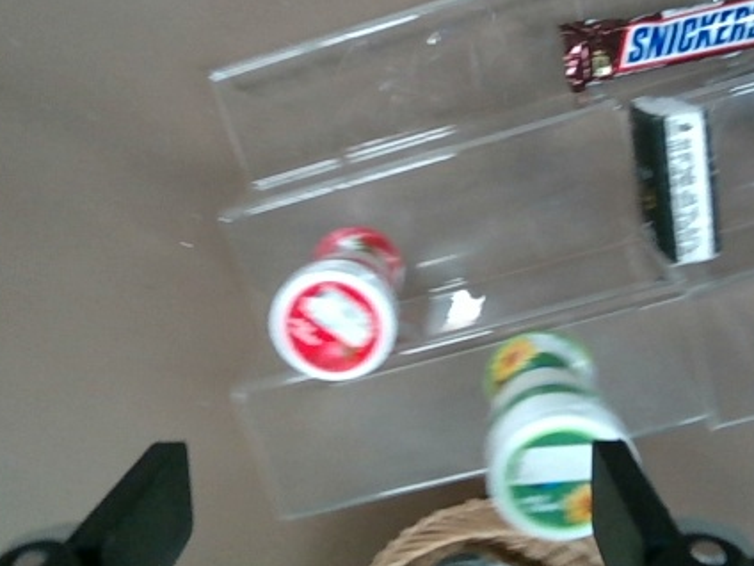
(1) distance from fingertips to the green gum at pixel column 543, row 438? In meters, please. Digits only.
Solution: 0.113
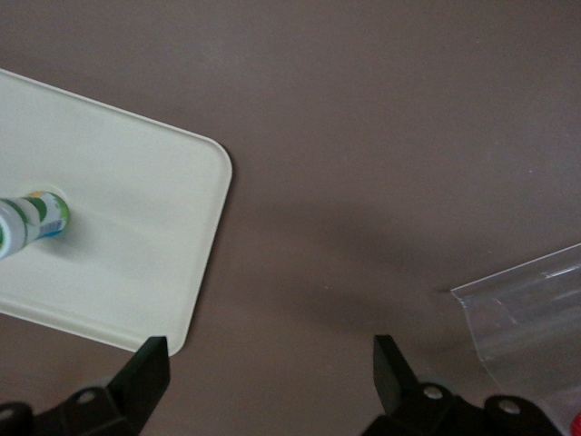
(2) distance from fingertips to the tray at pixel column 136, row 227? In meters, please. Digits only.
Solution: 0.292
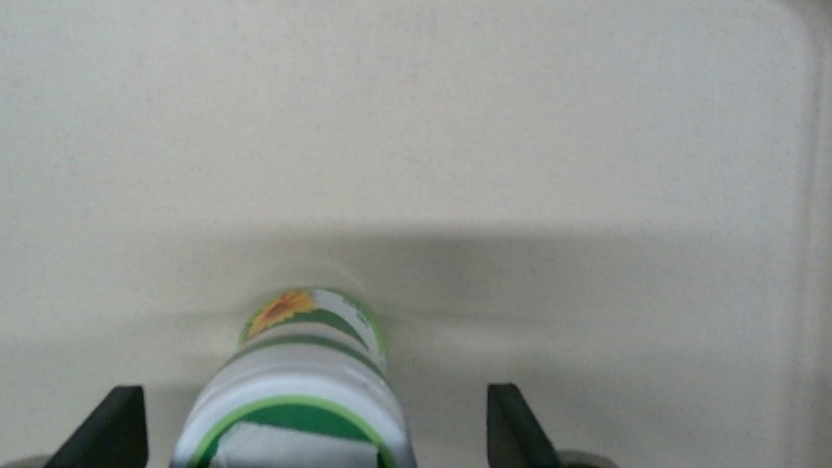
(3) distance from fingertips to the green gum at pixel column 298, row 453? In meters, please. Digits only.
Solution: 0.037
